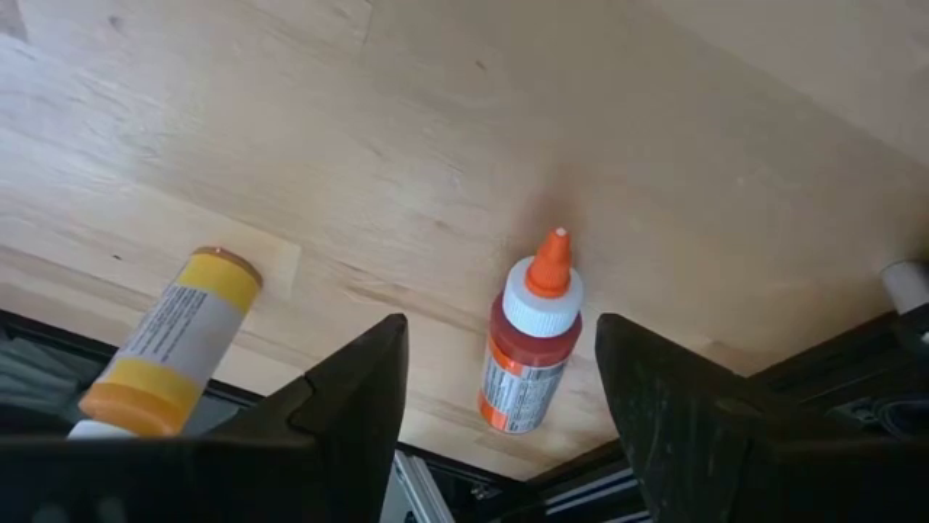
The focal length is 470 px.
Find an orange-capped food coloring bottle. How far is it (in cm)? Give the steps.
Location: (537, 304)
Opposite edges: (492, 312), (573, 346)
Size in pixels = √((573 − 492)² + (346 − 312)²) = 88 px
True size ≈ 3.1 cm
Distance = focal length × true size ÷ size in pixels = 470 × 3.1 ÷ 88 = 16.6 cm
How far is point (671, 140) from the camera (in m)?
0.13
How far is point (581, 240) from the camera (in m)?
0.17
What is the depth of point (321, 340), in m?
0.25
